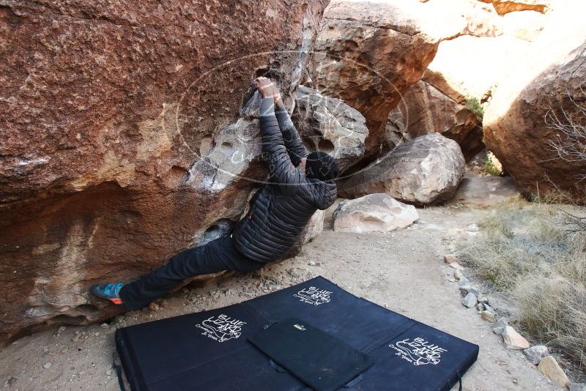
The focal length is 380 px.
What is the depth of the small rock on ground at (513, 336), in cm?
242.6
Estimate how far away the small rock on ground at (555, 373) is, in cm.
216.4
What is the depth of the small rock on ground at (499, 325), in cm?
259.6
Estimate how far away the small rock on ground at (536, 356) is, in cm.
230.5
